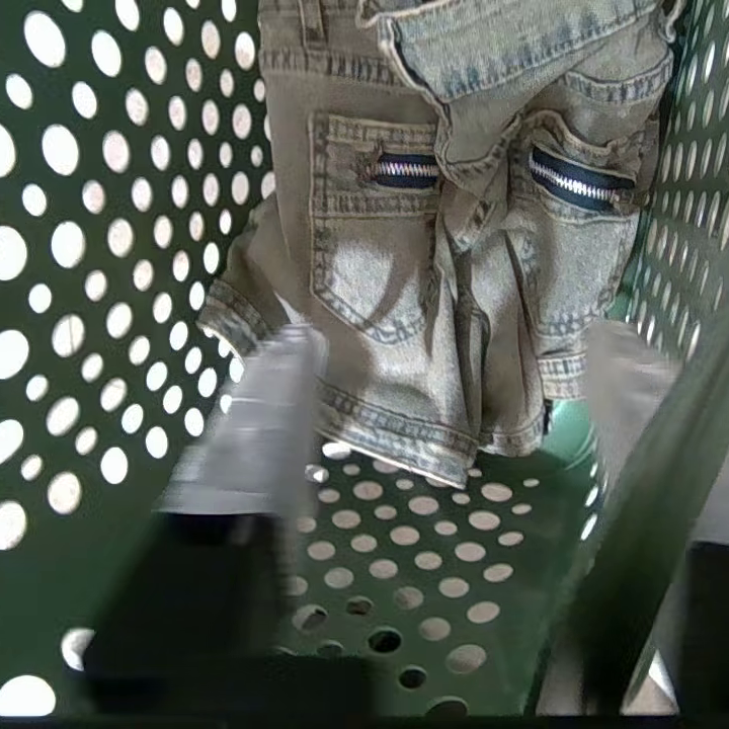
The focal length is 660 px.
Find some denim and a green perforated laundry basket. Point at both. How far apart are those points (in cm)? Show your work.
Denim: pixel (450, 271), depth ≈ 39.0 cm
Green perforated laundry basket: pixel (50, 135), depth ≈ 21.0 cm
Difference in the image plane ≈ 14.5 cm
Depth difference = 39.0 - 21.0 = 18.0 cm
Distance = √(difference in the image plane² + depth difference²) = √(14.5² + 18.0²) = 23.1 cm
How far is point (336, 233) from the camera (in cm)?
37.3
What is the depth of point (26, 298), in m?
0.21
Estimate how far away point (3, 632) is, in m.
0.21
